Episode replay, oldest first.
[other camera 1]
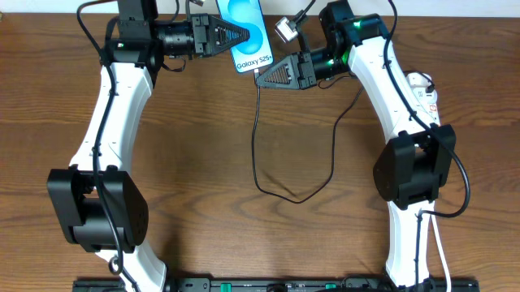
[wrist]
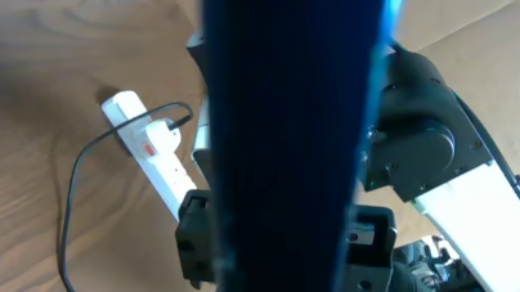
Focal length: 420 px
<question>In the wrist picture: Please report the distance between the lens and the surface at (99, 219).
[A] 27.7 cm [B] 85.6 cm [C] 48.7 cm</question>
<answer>[C] 48.7 cm</answer>
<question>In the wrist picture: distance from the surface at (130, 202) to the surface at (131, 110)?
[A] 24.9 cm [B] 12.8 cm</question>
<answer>[B] 12.8 cm</answer>
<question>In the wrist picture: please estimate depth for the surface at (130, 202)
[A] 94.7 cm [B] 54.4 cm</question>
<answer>[B] 54.4 cm</answer>
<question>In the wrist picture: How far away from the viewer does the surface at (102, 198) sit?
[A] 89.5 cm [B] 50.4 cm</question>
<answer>[B] 50.4 cm</answer>
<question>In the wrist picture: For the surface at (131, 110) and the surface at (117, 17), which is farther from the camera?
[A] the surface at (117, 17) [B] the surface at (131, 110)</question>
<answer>[A] the surface at (117, 17)</answer>
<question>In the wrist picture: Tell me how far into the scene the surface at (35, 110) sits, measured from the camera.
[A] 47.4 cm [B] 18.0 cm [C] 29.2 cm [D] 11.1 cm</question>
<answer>[A] 47.4 cm</answer>
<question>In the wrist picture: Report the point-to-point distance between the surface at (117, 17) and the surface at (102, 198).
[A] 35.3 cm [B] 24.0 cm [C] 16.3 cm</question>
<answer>[A] 35.3 cm</answer>
